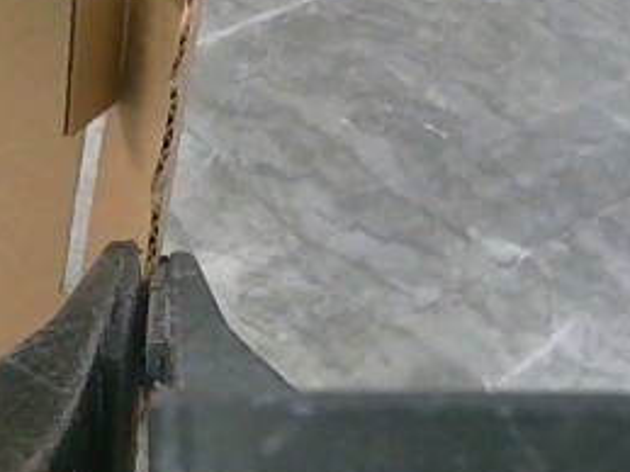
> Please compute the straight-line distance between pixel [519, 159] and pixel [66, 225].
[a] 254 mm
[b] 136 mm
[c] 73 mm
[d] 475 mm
b
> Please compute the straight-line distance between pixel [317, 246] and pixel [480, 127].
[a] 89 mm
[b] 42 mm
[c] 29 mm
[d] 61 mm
d
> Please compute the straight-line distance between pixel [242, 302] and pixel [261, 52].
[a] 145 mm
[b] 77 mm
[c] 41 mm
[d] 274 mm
b
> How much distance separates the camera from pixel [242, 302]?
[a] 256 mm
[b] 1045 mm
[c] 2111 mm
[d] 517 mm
a
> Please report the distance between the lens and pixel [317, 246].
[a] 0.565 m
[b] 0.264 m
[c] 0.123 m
b
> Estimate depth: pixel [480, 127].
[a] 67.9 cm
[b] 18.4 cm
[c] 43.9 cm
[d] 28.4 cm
d
